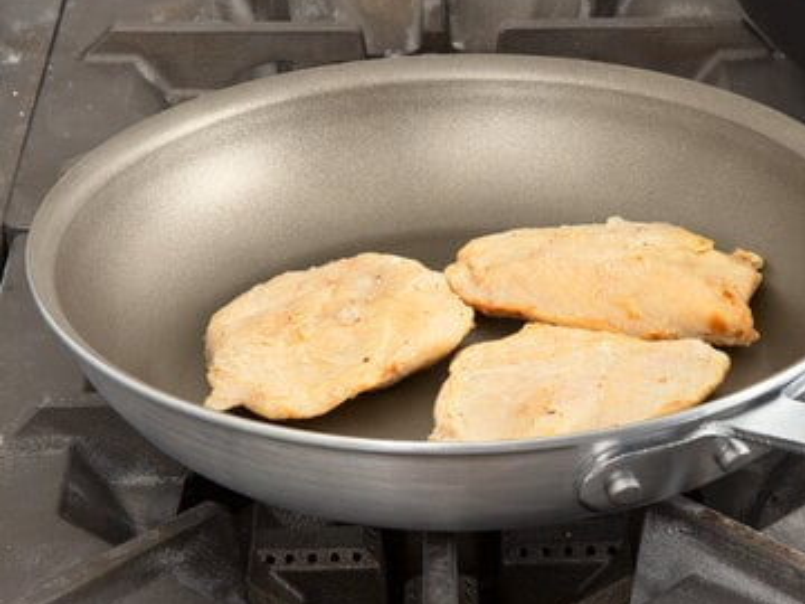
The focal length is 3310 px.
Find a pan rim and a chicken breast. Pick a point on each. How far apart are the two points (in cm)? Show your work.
Pan rim: at (455, 68), depth ≈ 110.0 cm
Chicken breast: at (613, 280), depth ≈ 101.8 cm
Offset in the image plane ≈ 9.0 cm
Depth offset = 110.0 - 101.8 = 8.2 cm
Total distance = sqrt(offset in the image plane^2 + depth offset^2) = sqrt(9.0^2 + 8.2^2) = 12.2 cm
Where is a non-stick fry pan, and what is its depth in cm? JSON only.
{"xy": [537, 173], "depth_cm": 109.2}
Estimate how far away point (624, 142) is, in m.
1.092
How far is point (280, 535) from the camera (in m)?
0.953
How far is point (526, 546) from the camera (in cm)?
97.3
